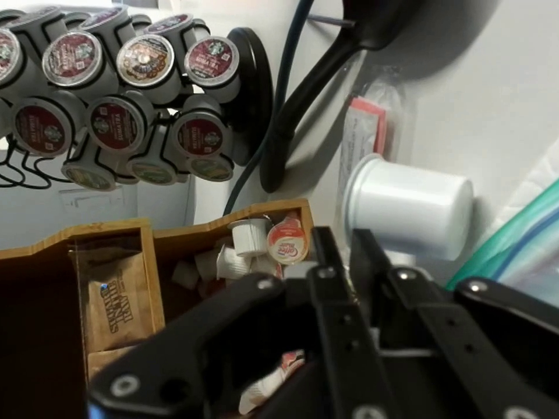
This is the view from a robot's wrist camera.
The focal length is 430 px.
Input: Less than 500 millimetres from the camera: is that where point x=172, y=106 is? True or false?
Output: true
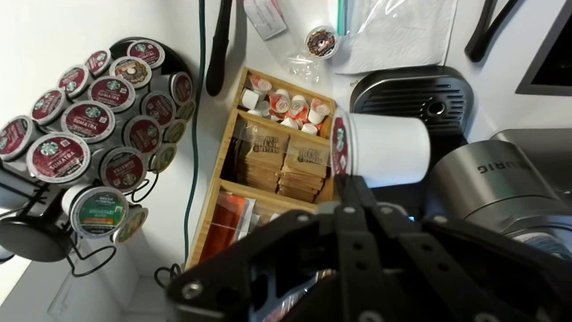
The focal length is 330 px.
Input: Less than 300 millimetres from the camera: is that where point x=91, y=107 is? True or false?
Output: false
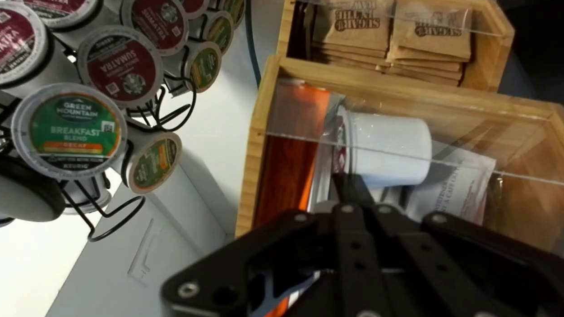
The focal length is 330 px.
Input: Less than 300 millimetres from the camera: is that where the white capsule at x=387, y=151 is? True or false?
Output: true
